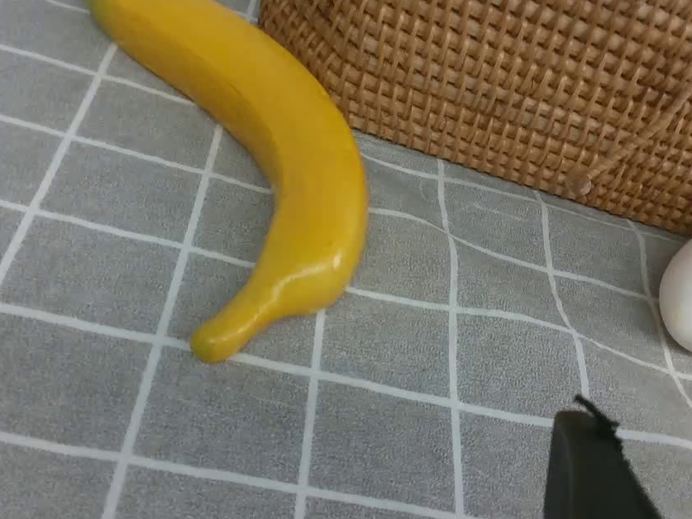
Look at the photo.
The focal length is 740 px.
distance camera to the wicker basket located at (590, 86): 29.7 centimeters
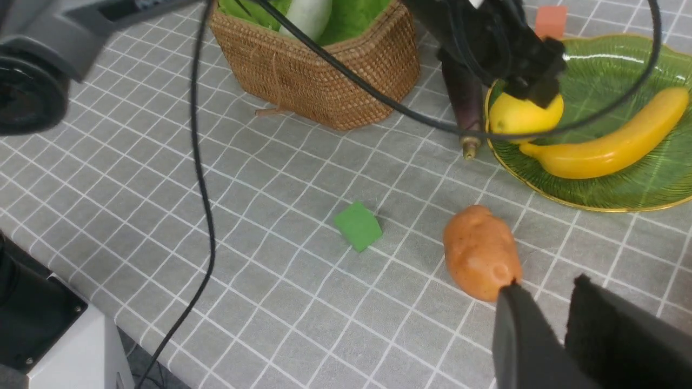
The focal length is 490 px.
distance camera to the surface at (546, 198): 48.7 centimeters
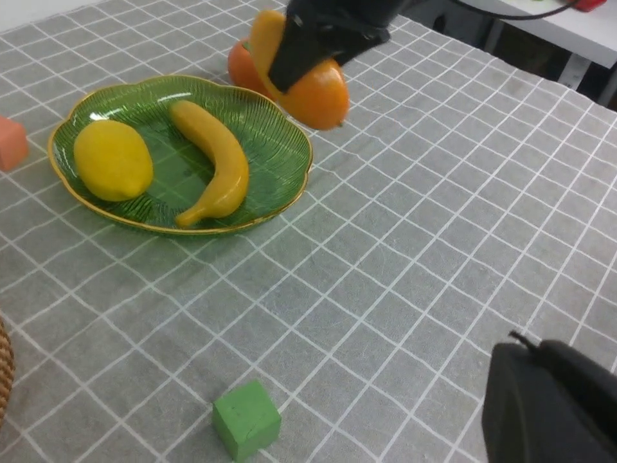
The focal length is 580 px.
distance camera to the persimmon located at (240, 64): 66.8 centimeters
